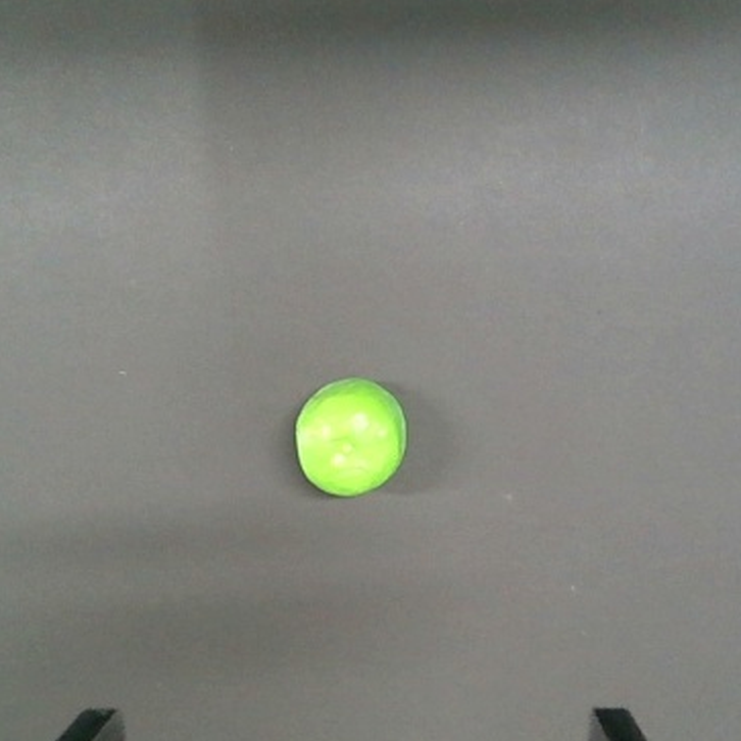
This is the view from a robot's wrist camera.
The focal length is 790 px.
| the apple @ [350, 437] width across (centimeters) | 7.1 |
